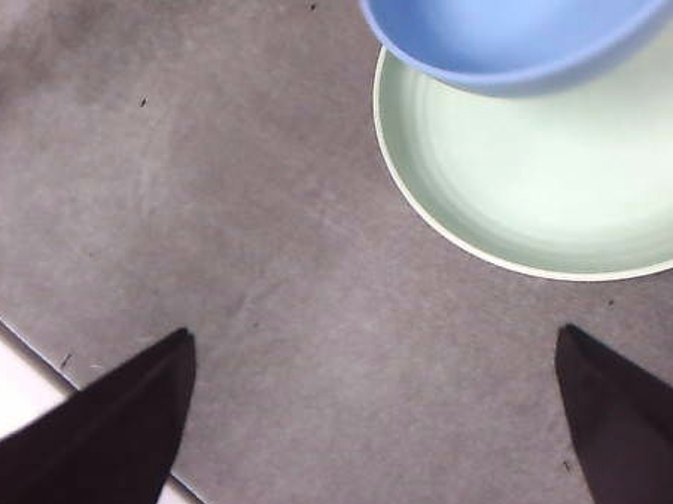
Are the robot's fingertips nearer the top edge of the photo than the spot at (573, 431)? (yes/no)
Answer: Yes.
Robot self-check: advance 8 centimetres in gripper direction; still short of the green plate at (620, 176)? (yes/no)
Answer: Yes.
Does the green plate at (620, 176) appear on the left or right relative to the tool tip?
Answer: Right.
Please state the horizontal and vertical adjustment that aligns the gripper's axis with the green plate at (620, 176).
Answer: Right by 11.4 centimetres, then down by 3.6 centimetres.
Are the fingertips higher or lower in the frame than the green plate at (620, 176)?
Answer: Lower.
